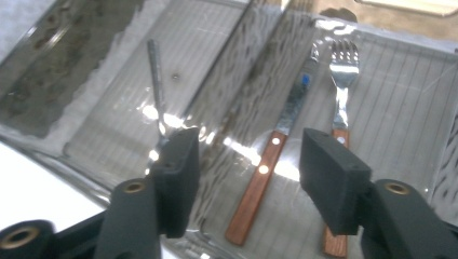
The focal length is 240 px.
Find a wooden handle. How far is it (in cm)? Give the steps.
Pixel: (238, 230)
Opposite edges: (232, 243), (278, 132)
Size in the image = √((278 - 232)² + (243 - 132)²) = 120 px
True size ≈ 10.0 cm
Distance from the camera = focal length · true size / size in the image = 240 · 10.0 / 120 = 20.0 cm
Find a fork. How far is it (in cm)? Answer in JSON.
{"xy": [344, 65], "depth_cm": 23.5}
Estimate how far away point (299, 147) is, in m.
0.21
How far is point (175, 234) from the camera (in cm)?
7.0
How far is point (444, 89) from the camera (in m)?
0.21
